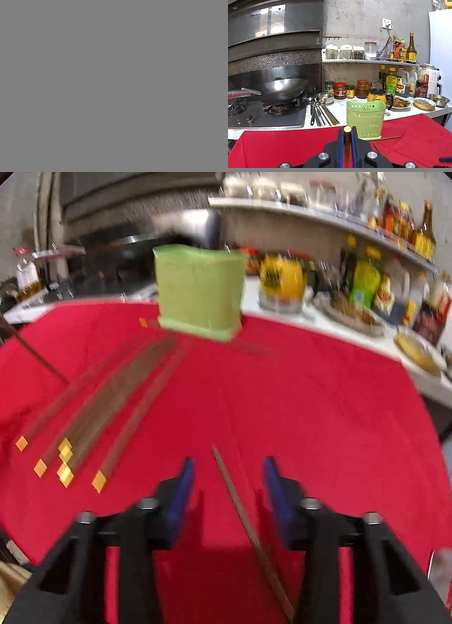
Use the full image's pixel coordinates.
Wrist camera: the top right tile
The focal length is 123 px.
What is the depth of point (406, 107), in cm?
70.8
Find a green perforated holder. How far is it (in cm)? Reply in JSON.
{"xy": [365, 119], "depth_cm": 42.1}
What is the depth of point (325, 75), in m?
0.88
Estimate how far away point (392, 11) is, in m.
0.79
